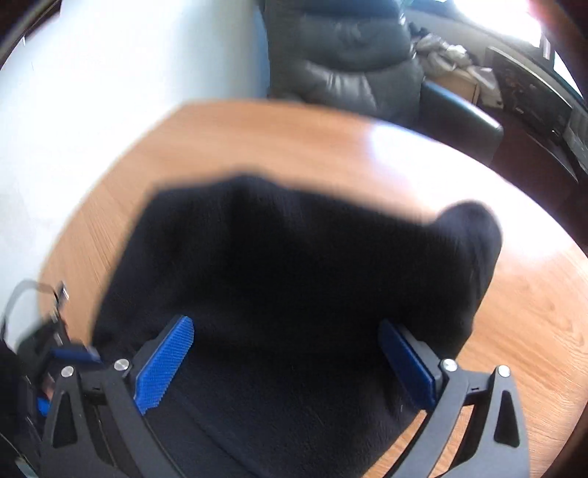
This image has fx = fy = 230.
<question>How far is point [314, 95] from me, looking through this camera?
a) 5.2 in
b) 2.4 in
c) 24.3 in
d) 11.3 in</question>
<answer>c)</answer>
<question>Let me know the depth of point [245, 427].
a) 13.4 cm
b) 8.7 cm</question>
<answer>a)</answer>
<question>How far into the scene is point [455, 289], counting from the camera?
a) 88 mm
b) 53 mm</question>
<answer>a)</answer>
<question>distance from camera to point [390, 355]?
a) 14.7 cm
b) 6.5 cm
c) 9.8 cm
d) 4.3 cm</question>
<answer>c)</answer>
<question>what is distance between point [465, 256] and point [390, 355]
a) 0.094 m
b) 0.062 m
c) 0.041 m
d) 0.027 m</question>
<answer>b)</answer>
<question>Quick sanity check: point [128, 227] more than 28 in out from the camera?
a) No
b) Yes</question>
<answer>a)</answer>
